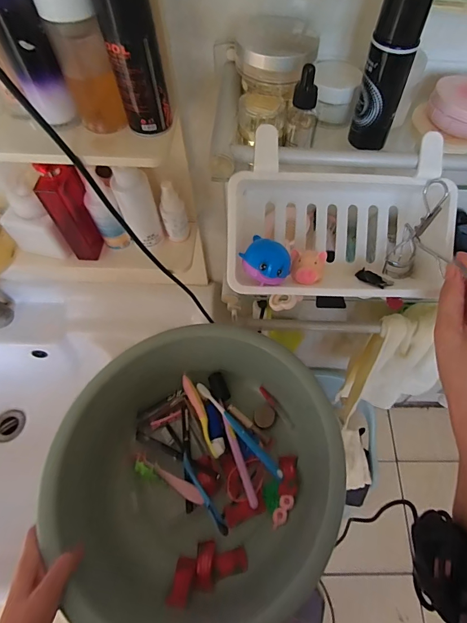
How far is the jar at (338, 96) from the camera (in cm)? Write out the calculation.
Edges: (338, 60), (338, 125)
Physical size ~ 6.7 cm
Size in the image = 125 - 60 = 65 px
Focal length ~ 380 px
Depth = focal length * physical size / size in the image = 380 * 6.7 / 65 = 39.2 cm
